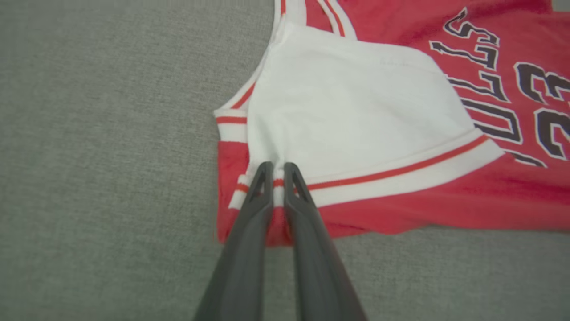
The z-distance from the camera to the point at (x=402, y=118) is 5.1in.
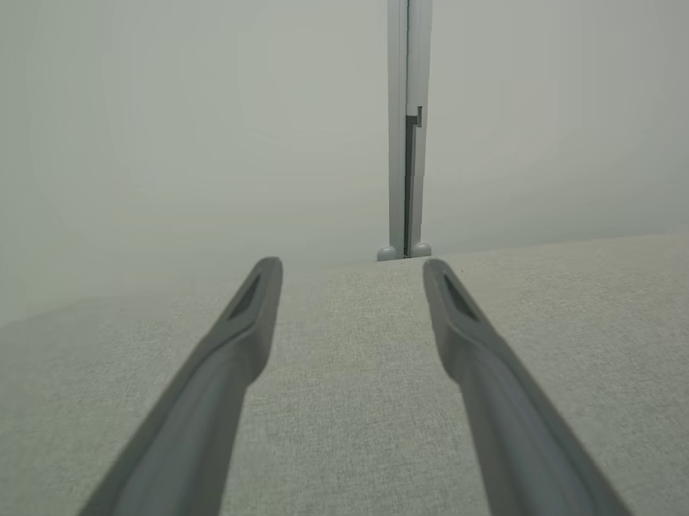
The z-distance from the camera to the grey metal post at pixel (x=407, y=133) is 25.5in.
